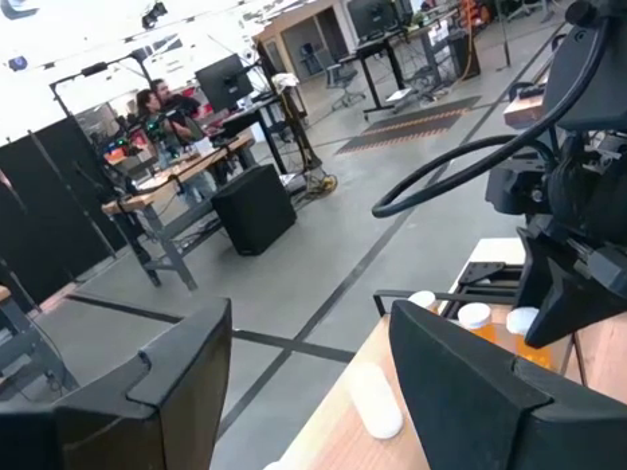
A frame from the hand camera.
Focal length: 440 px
### If the gripper must move toward the white cap at (474, 313), should it shift left or right in the camera image?
Right.

### Would turning the camera right swing it toward or away from the white cap at (474, 313)?
Toward.

